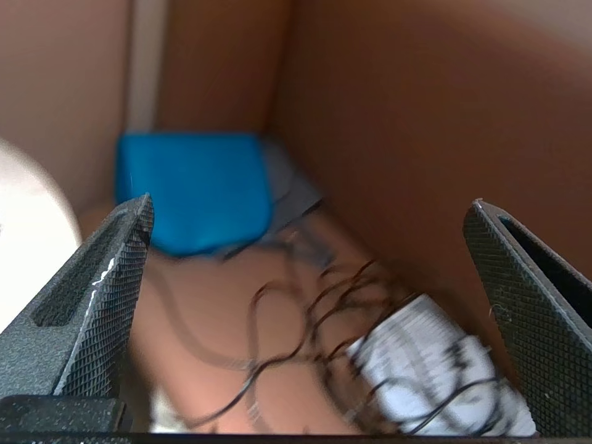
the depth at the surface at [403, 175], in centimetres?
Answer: 73.1 centimetres
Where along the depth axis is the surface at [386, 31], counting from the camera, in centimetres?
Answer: 65.5 centimetres
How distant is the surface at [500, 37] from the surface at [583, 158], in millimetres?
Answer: 195 millimetres
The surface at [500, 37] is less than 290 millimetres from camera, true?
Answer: no
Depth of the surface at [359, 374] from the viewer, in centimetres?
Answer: 66.3 centimetres
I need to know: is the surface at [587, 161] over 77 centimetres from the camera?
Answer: no
